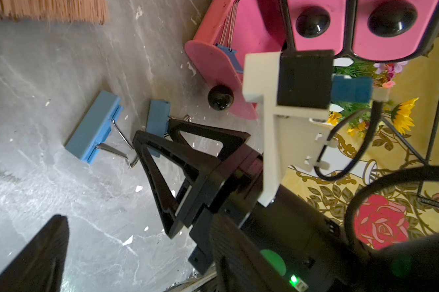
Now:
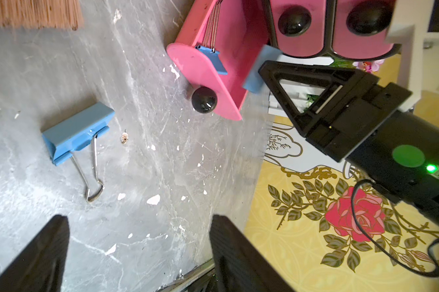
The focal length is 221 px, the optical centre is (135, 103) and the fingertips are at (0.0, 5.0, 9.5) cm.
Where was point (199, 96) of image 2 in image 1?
[214, 94]
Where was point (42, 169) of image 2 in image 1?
[68, 156]
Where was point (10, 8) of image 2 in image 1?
[46, 1]
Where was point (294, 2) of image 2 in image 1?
[313, 3]
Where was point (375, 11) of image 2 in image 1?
[399, 12]
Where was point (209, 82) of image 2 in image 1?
[226, 80]
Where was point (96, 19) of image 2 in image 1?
[120, 15]
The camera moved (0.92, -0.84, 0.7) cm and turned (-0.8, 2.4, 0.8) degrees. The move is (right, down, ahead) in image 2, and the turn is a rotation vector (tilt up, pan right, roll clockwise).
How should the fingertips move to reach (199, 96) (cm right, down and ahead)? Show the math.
Match in image 1: (214, 94)
Lens distortion: small
Without the rotation = (214, 94) rotated by (0.8, -2.4, -0.8) degrees = (204, 90)
Shift in y = 90 − 96 = -6 px, too small to triangulate
Estimated depth ≈ 26.3 cm
Right of the camera ≈ 7.5 cm
Down from the camera ≈ -0.7 cm
Offset = (right, down, depth) − fingertips = (7.5, -0.7, 26.3) − (0.0, 5.0, 9.5) = (7.5, -5.7, 16.8) cm
Between the fingers? no
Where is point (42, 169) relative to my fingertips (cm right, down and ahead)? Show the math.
Match in image 1: (68, 156)
Lens distortion: small
Without the rotation = (68, 156) rotated by (0.8, -2.4, -0.8) degrees = (59, 154)
Shift in x = 59 − 42 = 17 px
Pixels from centre = 59 − 135 = -76 px
Depth = (focal length × move right − pixels from centre × move ahead) / shift = (221 × 0.92 − (-76) × 0.7) / 17 = (203.32 − (-53.2)) / 17 = 256.52 / 17 = 15.1 cm
Right of the camera ≈ -6.4 cm
Down from the camera ≈ 4.2 cm
Offset = (right, down, depth) − fingertips = (-6.4, 4.2, 15.1) − (0.0, 5.0, 9.5) = (-6.4, -0.8, 5.6) cm
Between the fingers? no
